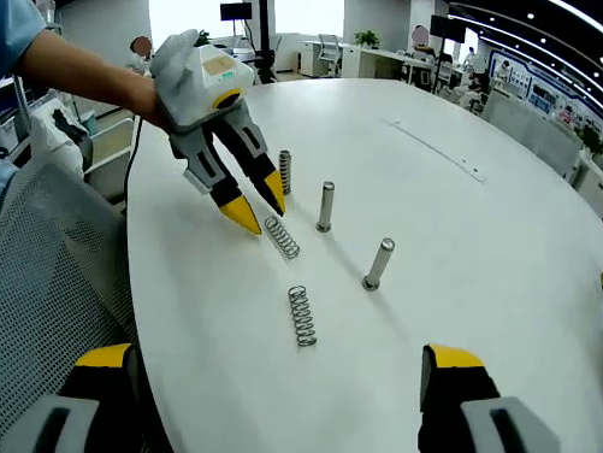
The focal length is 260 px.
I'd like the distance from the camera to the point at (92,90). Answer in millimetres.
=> 170
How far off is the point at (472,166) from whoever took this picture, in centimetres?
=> 44
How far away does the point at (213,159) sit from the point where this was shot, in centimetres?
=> 22
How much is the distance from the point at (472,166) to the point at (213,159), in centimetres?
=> 50
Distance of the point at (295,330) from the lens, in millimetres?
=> 197
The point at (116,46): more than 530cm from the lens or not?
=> Nope
